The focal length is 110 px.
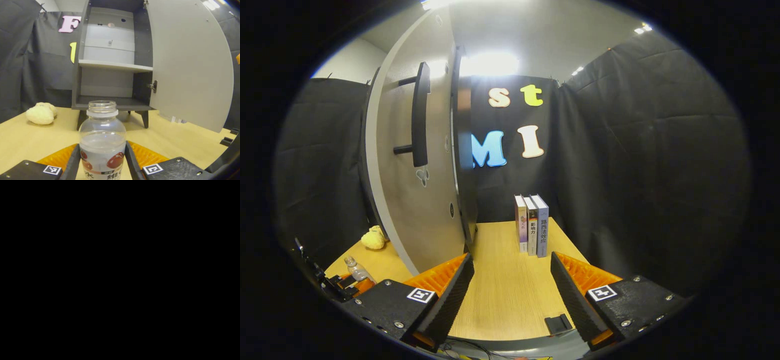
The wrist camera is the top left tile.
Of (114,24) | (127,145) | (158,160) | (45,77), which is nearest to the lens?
(158,160)

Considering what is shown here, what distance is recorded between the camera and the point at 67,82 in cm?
53.3

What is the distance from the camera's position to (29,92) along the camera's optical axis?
1.520ft

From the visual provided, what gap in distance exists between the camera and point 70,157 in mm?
88

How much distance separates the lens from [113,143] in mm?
104

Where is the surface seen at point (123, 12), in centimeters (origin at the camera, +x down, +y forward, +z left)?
(-35.1, 33.7, -3.4)

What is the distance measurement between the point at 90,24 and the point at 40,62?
0.379 metres

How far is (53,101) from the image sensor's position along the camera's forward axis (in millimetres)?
521

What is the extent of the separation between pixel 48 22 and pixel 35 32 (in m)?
0.107

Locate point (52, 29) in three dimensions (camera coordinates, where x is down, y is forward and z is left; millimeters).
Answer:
(-410, 458, 378)

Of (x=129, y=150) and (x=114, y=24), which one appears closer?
(x=129, y=150)

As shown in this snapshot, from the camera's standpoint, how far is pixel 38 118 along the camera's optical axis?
26.8cm

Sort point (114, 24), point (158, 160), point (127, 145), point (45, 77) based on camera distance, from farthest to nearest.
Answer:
1. point (45, 77)
2. point (114, 24)
3. point (127, 145)
4. point (158, 160)

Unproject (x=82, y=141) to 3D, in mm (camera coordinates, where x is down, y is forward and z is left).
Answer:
(66, 103, 38)

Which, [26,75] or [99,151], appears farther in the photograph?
[26,75]

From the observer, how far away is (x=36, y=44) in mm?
437

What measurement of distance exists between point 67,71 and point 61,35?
24.7cm

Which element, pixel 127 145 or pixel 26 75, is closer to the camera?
pixel 127 145

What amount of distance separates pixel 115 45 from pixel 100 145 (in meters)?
0.338

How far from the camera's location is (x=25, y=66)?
43.0 cm

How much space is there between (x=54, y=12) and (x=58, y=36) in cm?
23.9

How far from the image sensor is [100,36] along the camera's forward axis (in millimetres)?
318

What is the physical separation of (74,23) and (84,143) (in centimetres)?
68.0
